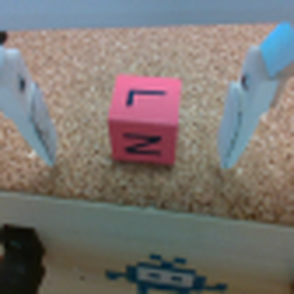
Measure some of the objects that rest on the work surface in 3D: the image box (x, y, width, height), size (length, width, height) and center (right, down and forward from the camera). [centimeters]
pink letter cube: [108, 74, 74, 90], [3.6, 3.3, 3.7], [-0.1, -1.4, 20.6] cm

